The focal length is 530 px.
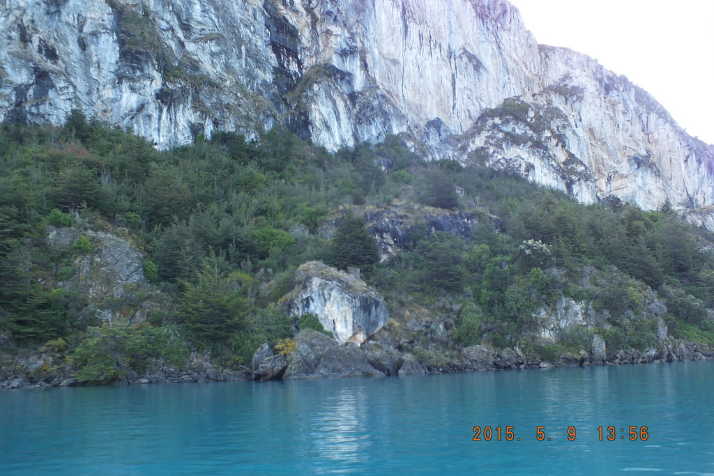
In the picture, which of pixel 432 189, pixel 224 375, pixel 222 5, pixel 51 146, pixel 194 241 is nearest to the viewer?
pixel 224 375

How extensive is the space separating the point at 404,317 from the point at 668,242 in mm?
32737

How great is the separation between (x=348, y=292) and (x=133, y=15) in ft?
160

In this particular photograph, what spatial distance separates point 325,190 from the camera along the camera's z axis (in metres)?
61.4

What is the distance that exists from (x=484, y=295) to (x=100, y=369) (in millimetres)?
30013

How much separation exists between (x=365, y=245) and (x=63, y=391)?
2480cm

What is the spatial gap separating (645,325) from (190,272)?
3732 cm

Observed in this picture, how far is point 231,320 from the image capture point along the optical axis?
35875mm

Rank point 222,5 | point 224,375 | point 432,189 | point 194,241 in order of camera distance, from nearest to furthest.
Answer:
point 224,375
point 194,241
point 432,189
point 222,5

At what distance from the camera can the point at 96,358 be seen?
31.4 meters

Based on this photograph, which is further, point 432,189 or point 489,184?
point 489,184

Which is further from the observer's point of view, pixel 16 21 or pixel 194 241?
pixel 16 21

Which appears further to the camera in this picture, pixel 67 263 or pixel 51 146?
pixel 51 146

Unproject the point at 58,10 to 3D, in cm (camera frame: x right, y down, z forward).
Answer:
(-3354, -2552, 5944)

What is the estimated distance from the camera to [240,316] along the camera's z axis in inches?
1431

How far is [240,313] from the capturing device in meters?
36.2

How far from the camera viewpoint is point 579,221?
58.0 meters

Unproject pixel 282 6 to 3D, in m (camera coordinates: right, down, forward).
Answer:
(-11.03, -34.07, 77.94)

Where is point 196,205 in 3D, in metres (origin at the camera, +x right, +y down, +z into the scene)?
(-15.38, -3.08, 50.88)

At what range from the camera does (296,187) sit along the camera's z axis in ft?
198

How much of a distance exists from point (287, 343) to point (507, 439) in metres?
25.2

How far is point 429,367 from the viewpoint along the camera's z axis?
127 ft

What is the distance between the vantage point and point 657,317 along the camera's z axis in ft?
150
